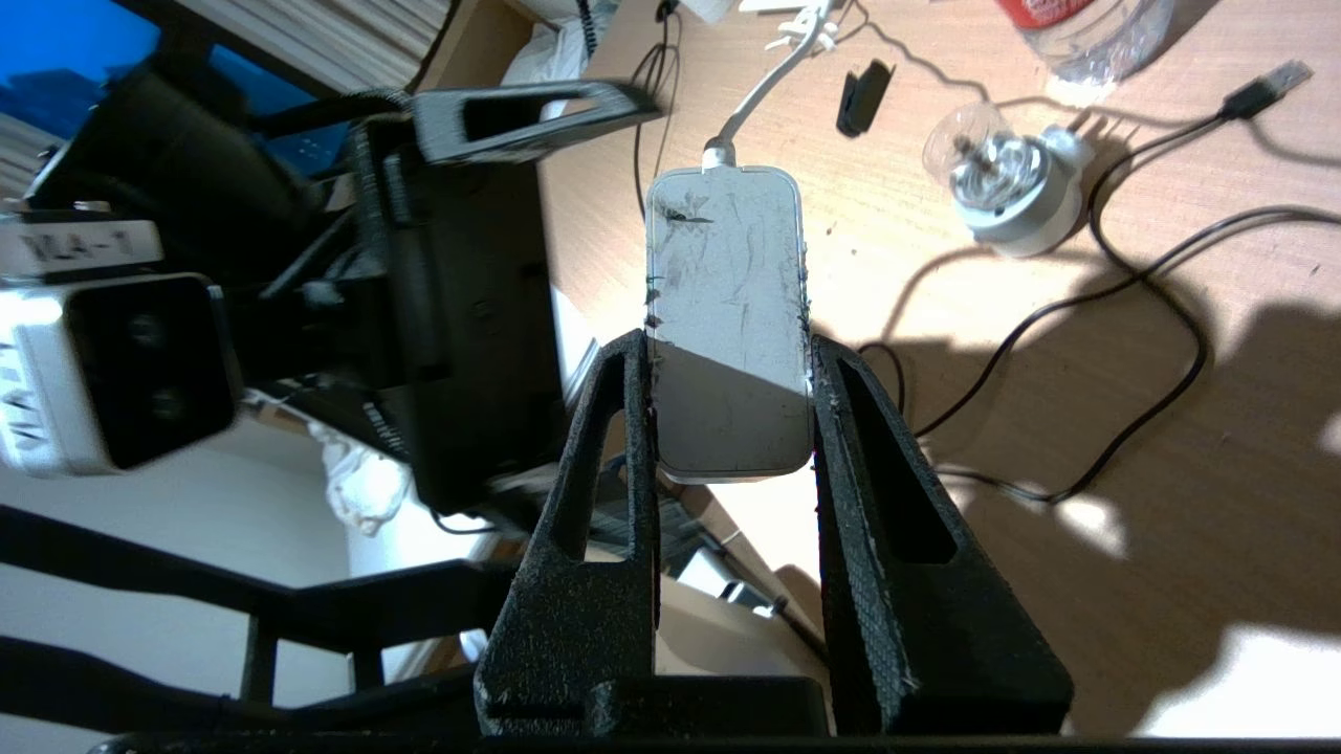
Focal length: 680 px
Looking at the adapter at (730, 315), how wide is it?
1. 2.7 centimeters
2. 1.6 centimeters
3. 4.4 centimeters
1

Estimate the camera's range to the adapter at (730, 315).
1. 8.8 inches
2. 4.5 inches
2

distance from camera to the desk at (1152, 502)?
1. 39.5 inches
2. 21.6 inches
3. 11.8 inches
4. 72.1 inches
3

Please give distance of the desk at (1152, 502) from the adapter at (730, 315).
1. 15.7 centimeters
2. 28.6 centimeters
2

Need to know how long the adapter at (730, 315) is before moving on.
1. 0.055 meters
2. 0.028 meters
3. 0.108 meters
1

